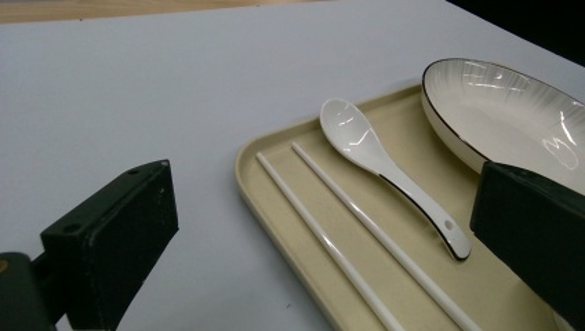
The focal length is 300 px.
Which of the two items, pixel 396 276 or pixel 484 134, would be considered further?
pixel 484 134

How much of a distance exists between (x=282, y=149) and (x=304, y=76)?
0.355 ft

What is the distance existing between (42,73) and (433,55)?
1.335 feet

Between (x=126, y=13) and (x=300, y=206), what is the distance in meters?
0.315

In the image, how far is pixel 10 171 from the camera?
162 mm

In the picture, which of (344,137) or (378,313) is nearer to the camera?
(378,313)

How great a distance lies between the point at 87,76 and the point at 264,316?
8.65 inches

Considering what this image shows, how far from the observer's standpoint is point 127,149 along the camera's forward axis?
7.42 inches

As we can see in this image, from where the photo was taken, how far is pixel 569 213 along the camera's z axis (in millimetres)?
63

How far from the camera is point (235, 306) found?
0.141 m

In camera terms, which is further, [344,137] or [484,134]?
[484,134]

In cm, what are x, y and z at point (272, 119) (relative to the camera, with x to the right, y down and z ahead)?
(-1.6, -3.6, 23.6)

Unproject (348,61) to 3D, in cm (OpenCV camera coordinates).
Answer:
(6.0, -11.3, 32.5)

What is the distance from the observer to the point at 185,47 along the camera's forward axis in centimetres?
28.3

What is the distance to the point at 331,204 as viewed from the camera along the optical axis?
0.187 metres

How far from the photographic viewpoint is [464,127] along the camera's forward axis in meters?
0.275

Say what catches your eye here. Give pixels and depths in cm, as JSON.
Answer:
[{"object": "tray lip", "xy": [243, 174], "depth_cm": 18.6}]

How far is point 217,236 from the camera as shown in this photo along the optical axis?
162 mm
